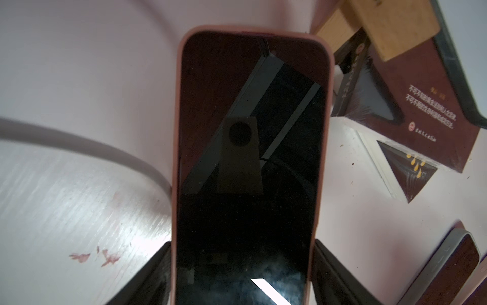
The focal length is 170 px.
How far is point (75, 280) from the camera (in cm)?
10.1
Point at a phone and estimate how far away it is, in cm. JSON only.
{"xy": [254, 87], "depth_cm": 7.9}
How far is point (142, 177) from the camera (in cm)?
10.3
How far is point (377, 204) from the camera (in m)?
0.169
